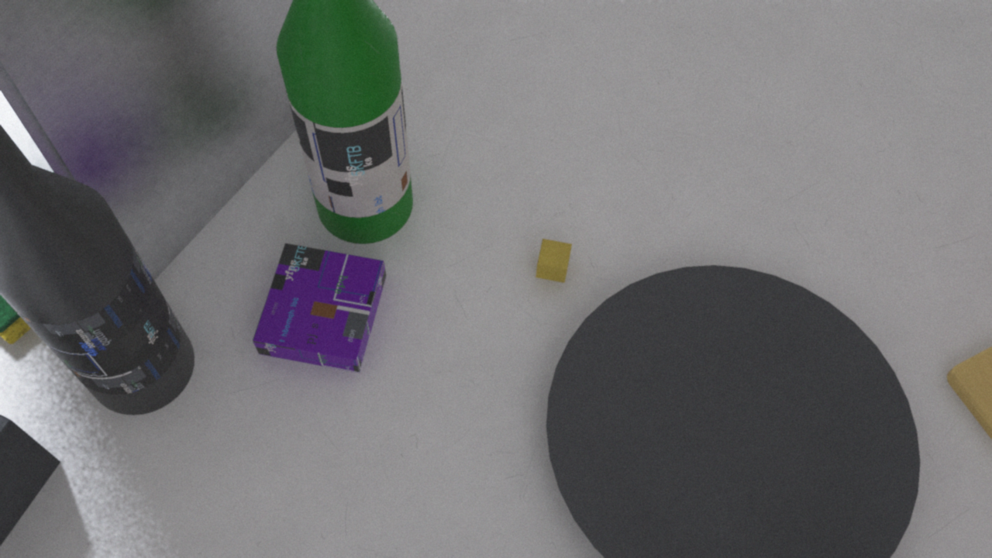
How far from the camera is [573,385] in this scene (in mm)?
705

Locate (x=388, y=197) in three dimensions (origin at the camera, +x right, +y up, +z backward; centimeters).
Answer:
(-7.8, 6.0, -73.3)

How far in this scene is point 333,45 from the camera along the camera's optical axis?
1.947 feet

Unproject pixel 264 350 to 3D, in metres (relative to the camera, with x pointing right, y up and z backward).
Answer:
(-0.167, -0.052, -0.723)

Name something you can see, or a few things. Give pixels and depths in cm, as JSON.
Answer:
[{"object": "plate", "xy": [731, 424], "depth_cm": 71.1}, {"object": "cube", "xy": [553, 260], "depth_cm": 74.8}]

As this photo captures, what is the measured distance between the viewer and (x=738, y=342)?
29.12 inches

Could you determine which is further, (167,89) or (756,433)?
(756,433)

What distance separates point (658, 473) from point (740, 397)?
0.279ft

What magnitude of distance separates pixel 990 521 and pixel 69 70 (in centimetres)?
65.6

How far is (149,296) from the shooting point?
62.7cm

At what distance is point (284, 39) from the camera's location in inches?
24.10

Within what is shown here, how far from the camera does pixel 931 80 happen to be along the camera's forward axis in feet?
2.836

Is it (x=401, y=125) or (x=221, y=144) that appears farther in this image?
(x=221, y=144)

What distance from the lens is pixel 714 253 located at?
2.560 feet

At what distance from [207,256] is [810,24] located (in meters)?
0.555

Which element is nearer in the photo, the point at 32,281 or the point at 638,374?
the point at 32,281

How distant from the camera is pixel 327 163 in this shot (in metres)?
0.685

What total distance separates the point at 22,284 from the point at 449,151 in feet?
1.213
